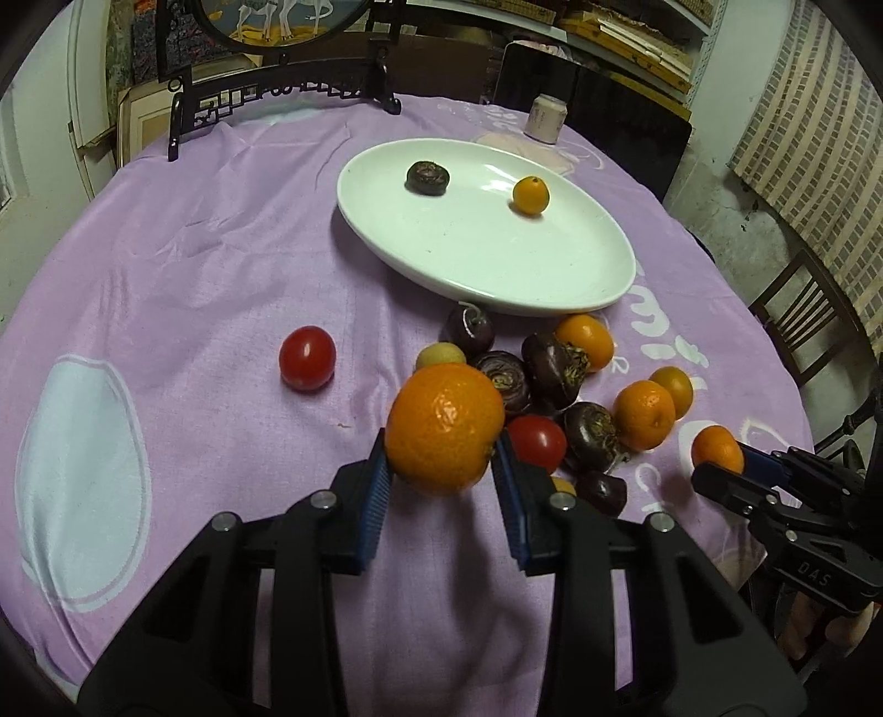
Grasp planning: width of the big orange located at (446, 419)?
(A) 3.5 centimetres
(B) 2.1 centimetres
A
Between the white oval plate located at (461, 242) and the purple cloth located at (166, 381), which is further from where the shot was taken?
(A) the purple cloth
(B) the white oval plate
B
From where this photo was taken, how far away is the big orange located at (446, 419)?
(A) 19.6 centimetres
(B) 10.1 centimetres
B
